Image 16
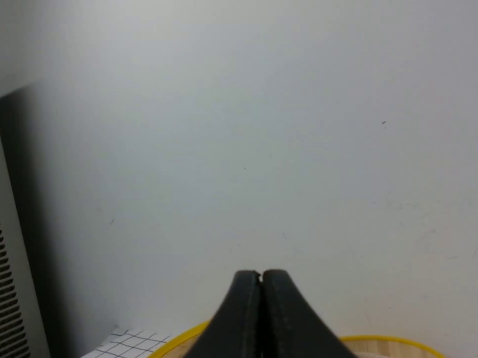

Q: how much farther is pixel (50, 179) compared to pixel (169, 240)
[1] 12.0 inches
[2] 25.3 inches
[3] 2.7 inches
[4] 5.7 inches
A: [4] 5.7 inches
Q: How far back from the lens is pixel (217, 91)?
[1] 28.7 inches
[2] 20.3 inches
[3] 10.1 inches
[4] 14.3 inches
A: [1] 28.7 inches
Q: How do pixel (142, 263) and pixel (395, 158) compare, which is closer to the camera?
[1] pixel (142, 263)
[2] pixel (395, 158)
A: [2] pixel (395, 158)
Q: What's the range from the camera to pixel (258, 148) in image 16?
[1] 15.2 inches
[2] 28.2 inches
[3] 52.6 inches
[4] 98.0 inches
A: [2] 28.2 inches
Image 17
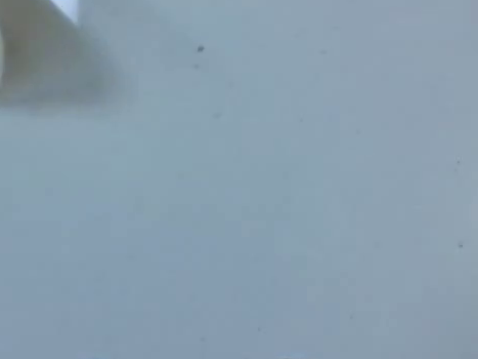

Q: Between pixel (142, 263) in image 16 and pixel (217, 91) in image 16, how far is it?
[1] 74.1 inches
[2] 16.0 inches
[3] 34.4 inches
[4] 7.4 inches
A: [2] 16.0 inches
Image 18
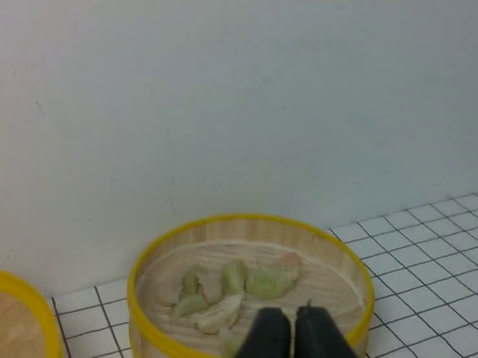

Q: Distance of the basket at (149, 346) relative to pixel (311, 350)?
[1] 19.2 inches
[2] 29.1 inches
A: [1] 19.2 inches
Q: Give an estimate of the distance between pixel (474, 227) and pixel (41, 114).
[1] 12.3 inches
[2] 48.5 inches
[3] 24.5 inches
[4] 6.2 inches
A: [3] 24.5 inches
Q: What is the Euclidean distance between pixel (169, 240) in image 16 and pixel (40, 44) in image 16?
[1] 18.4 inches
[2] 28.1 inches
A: [1] 18.4 inches
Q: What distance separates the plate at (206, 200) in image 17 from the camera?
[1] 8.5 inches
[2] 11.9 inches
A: [1] 8.5 inches
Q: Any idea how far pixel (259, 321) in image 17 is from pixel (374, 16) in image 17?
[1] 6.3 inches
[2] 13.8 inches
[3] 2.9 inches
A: [3] 2.9 inches
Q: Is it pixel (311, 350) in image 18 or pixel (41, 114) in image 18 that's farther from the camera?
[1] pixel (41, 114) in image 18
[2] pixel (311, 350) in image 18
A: [1] pixel (41, 114) in image 18
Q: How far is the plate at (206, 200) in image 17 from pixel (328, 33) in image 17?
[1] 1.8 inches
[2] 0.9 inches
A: [1] 1.8 inches
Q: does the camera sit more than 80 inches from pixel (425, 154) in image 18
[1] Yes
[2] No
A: [2] No
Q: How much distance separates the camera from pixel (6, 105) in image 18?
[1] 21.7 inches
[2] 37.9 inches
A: [1] 21.7 inches
